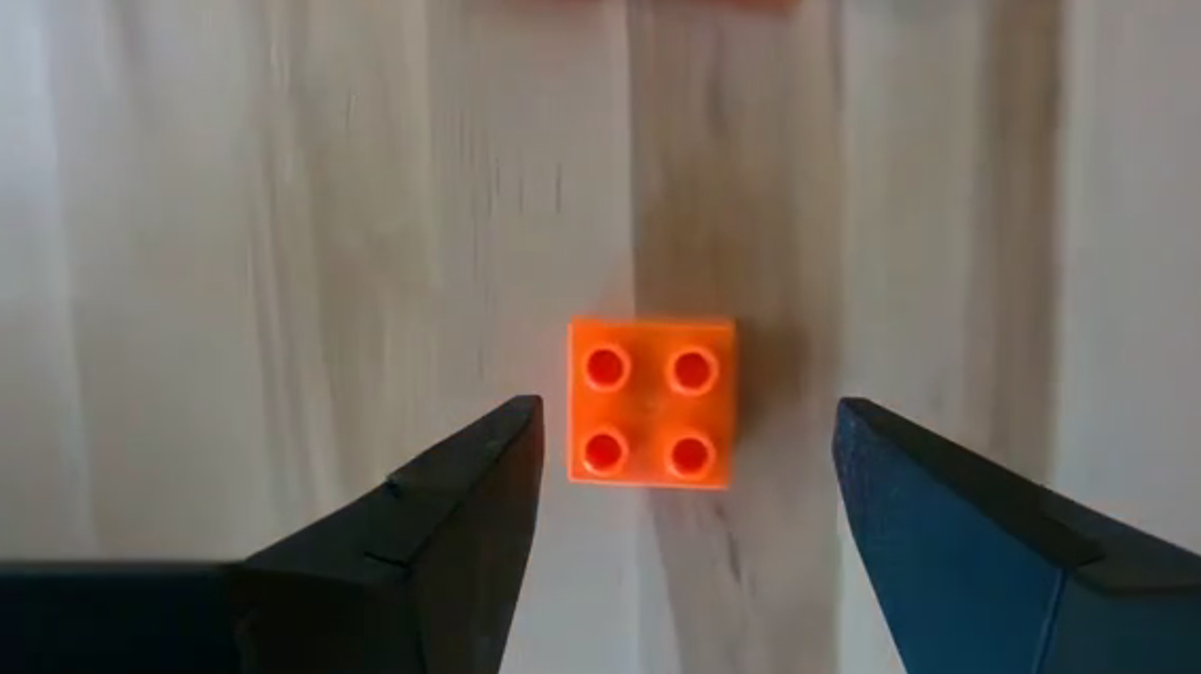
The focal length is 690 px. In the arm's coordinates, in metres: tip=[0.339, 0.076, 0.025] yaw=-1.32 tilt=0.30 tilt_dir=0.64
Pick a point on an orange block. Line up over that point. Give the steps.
Orange block: at (652, 400)
Where the gripper would land: (705, 408)
Gap right in the image ≈ -0.010 m
Gap up in the image ≈ 0.002 m
Image right, in the arm's axes = (cos(yaw), sin(yaw)) = (cos(-1.32), sin(-1.32)) = (0.248, -0.969)
Image up, in the arm's axes = (-sin(yaw), cos(yaw)) = (0.969, 0.248)
Move = gap right · image right + gap up · image up = -0.010 · (0.248, -0.969) + 0.002 · (0.969, 0.248) = (-0.001, 0.010) m
New position = tip + move = (0.339, 0.076) + (-0.001, 0.010) = (0.338, 0.086) m
Length of the move = √((-0.001)² + 0.010²) = 0.010 m
Lined up before moving (within 0.02 m)? 0.010 < 0.02, so yes
